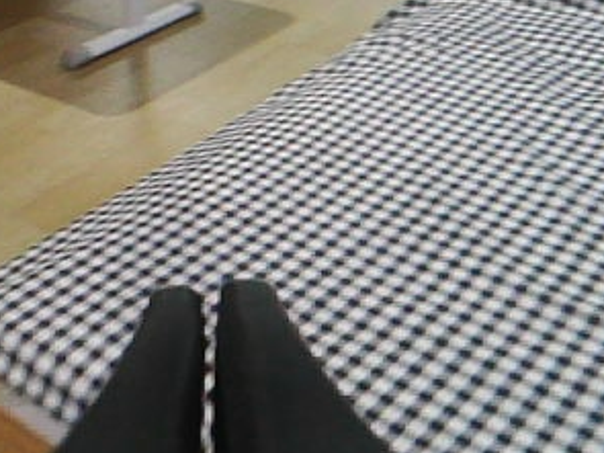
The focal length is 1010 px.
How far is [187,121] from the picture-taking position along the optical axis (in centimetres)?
227.1

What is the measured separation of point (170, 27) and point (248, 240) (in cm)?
192.4

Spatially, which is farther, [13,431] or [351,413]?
[13,431]

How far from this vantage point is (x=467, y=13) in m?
1.437

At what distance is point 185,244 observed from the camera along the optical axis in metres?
0.957

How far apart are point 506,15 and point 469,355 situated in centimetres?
73.8

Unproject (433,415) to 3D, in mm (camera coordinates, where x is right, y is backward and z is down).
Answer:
(93, -768, 134)

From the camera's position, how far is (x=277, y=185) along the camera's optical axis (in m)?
1.043

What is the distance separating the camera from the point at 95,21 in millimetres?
2783

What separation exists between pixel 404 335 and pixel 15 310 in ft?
1.100

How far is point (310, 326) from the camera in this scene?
850mm

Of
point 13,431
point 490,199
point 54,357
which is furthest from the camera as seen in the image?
point 490,199

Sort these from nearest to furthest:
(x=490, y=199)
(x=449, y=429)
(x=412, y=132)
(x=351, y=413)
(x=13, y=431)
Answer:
1. (x=351, y=413)
2. (x=449, y=429)
3. (x=13, y=431)
4. (x=490, y=199)
5. (x=412, y=132)

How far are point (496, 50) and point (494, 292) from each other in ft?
1.721

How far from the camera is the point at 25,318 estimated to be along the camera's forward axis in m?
0.875

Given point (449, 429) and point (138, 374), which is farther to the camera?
point (449, 429)

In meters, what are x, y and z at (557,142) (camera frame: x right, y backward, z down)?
(0.273, -1.116, -0.092)

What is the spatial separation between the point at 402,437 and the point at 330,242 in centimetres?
24.7

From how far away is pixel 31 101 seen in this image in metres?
2.346

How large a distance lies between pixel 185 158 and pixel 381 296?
0.340 meters

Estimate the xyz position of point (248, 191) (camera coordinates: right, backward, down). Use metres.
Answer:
(-0.054, -1.036, -0.035)

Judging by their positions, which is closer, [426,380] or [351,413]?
[351,413]

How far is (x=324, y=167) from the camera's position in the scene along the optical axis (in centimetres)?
107.4
